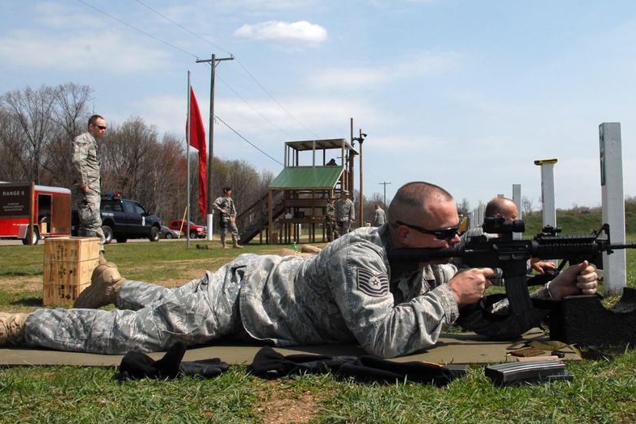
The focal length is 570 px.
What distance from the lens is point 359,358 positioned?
10.9 feet

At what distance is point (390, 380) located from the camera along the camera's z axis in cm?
307

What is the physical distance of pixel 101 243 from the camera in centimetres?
807

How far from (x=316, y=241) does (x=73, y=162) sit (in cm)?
2616

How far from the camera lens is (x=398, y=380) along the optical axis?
3.02 m

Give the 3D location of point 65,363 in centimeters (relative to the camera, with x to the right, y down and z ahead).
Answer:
(-159, 96, 368)

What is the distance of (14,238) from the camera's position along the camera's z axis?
24.2 meters

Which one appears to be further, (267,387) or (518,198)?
(518,198)

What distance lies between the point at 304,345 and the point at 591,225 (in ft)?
164

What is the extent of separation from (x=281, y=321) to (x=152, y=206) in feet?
215

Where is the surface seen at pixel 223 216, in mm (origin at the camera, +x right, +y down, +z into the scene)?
(-3523, 154, 21542)

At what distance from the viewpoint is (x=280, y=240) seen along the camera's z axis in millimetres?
30869

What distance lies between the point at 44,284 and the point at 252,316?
415 cm

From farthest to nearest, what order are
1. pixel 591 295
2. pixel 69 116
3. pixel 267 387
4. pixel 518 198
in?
pixel 69 116
pixel 518 198
pixel 591 295
pixel 267 387

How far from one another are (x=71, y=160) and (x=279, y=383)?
6.65 meters

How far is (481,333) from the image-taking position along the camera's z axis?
4343mm

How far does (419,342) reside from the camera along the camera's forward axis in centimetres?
347

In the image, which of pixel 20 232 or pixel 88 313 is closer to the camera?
pixel 88 313

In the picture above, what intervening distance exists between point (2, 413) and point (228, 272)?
167 centimetres

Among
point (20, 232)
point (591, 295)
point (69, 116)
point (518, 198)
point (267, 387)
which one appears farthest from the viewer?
point (69, 116)

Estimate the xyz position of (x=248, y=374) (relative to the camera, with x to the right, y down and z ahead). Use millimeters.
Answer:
(-399, 940, 3322)

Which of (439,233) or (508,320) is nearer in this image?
(439,233)

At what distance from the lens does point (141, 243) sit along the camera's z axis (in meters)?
26.2
